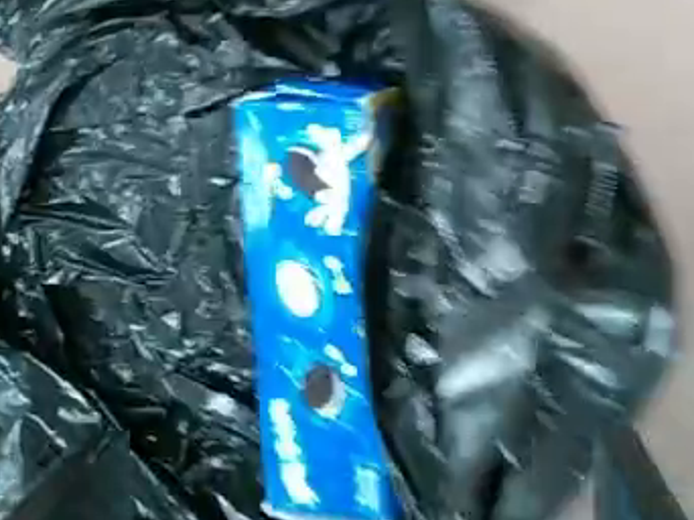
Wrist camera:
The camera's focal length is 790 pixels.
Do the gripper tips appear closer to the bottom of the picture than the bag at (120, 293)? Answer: Yes.
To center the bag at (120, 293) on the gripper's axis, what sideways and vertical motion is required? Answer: 14 centimeters left, 4 centimeters down.
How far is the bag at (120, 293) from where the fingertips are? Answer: Roughly 28 centimeters.
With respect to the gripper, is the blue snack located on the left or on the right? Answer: Left.
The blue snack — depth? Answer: Roughly 30 centimeters.
